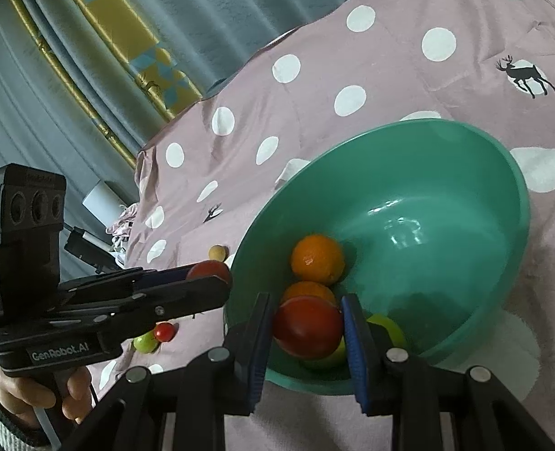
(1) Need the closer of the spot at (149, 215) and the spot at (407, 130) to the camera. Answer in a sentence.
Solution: Pretty sure it's the spot at (407, 130).
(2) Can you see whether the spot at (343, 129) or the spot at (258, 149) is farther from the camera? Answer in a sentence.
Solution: The spot at (258, 149) is farther.
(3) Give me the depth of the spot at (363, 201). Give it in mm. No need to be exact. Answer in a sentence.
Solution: I'd say 251 millimeters.
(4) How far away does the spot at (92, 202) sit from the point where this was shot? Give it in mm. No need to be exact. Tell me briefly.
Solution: 1157 millimeters from the camera.
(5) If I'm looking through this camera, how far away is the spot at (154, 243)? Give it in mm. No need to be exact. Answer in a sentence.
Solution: Its depth is about 671 millimeters.
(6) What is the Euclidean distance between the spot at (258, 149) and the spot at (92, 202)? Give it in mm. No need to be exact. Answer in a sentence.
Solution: The distance is about 1041 millimeters.
